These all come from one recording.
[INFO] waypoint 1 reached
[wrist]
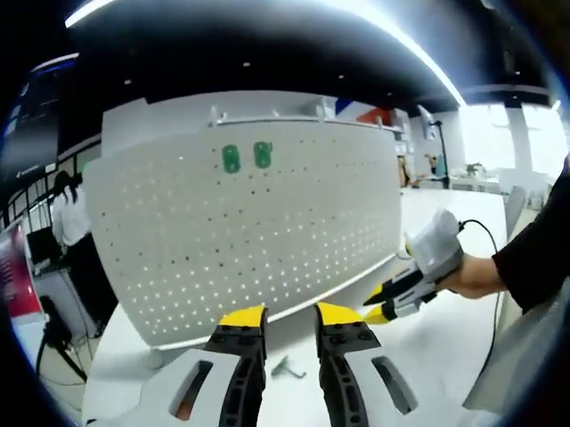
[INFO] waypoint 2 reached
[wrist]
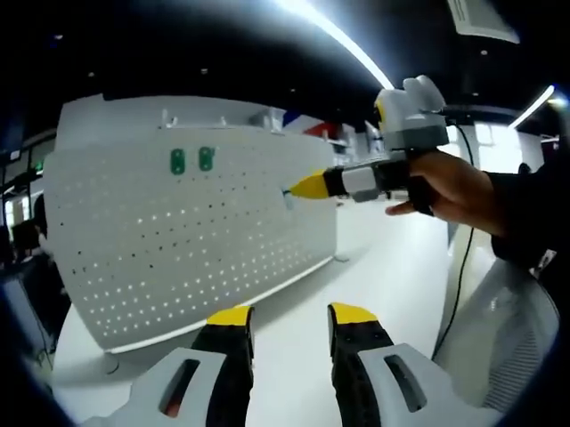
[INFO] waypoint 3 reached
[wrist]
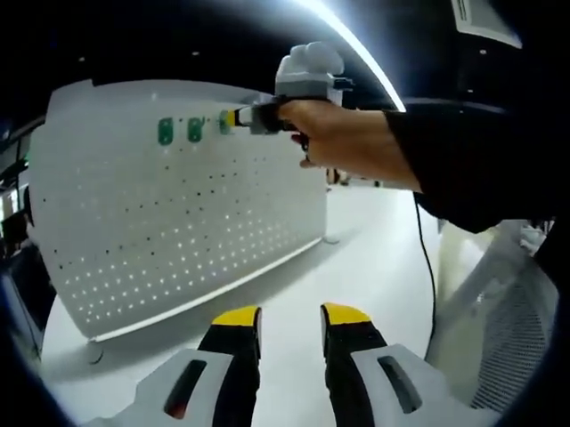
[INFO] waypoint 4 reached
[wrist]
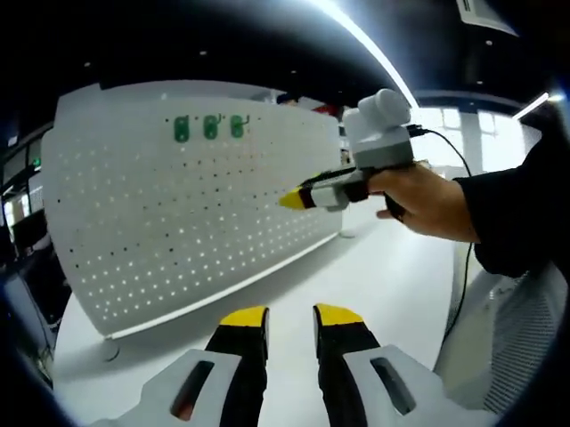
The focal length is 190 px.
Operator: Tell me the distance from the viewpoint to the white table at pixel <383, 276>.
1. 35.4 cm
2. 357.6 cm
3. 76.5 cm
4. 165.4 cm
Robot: 1
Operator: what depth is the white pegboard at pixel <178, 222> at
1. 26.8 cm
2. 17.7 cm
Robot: 1
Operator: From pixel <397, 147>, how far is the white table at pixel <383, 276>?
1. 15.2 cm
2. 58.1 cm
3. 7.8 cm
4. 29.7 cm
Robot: 4
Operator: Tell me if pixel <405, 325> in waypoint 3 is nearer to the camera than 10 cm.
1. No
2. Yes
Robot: 1
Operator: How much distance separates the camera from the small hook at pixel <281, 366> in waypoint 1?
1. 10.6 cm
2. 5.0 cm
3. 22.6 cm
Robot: 3
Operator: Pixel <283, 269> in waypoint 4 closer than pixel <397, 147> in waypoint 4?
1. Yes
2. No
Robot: 2
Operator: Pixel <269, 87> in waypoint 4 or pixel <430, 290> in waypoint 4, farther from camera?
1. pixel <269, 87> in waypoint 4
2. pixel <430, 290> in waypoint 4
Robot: 1
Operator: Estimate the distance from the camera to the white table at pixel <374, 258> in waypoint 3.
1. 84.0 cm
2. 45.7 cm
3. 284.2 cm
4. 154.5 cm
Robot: 2
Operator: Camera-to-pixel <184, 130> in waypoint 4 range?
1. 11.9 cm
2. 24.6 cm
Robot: 2
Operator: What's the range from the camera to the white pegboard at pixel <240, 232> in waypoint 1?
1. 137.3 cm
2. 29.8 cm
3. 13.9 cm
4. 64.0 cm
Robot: 2
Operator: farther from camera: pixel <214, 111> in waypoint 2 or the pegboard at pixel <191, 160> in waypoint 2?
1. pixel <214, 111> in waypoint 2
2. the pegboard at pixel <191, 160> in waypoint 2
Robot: 1
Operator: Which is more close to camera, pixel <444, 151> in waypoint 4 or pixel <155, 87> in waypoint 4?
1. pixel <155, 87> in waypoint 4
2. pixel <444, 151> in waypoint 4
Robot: 1
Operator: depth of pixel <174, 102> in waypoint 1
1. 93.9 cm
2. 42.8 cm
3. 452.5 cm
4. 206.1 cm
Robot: 4
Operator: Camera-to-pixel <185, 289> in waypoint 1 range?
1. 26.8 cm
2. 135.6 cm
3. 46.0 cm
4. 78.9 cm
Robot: 1
